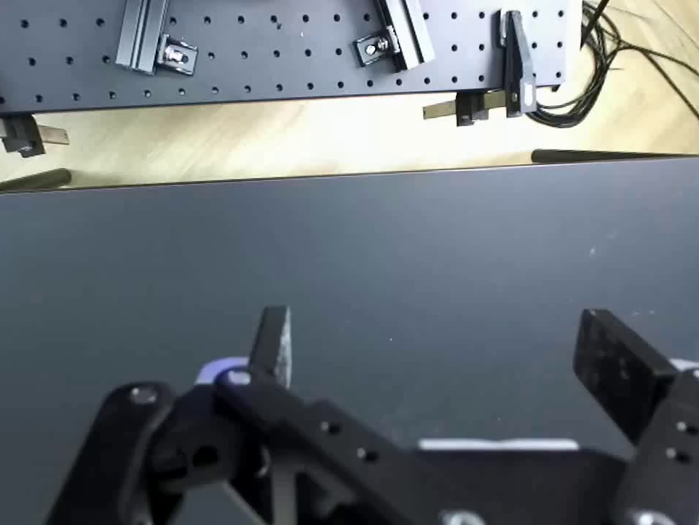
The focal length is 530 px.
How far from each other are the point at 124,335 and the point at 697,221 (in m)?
0.792

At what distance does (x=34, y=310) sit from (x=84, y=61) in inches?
11.12

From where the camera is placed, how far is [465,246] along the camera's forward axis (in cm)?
69.4

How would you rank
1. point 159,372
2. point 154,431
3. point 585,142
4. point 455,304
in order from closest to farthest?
point 154,431 → point 159,372 → point 455,304 → point 585,142

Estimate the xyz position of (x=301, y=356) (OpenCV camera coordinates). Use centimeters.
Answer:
(-6.1, 11.8, 67.0)

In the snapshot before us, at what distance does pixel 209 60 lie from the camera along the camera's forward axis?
483 mm

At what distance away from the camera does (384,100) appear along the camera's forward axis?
4.581ft

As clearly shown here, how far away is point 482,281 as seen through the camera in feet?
2.336

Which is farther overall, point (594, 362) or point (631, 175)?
point (631, 175)

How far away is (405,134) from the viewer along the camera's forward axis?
1432mm

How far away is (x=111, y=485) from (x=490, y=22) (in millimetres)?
568

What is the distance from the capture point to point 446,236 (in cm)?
68.4

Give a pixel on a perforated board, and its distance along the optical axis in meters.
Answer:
[276,44], 0.494 meters

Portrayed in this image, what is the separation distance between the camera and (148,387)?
0.107 meters

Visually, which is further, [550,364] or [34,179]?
[34,179]

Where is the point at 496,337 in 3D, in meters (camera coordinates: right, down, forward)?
(0.201, 0.103, 0.737)

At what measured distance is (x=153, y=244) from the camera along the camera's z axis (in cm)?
59.5

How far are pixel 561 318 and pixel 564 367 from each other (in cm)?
7.7
